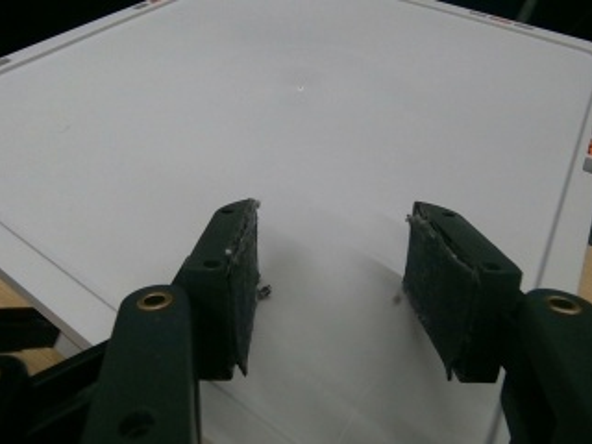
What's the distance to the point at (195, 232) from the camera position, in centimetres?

12.4 centimetres

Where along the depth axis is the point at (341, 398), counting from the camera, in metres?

0.093 metres

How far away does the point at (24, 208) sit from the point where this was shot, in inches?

5.0 inches

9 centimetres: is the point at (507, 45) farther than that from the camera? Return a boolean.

true

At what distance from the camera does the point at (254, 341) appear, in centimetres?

9.9 centimetres

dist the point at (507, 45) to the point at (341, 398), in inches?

8.2 inches

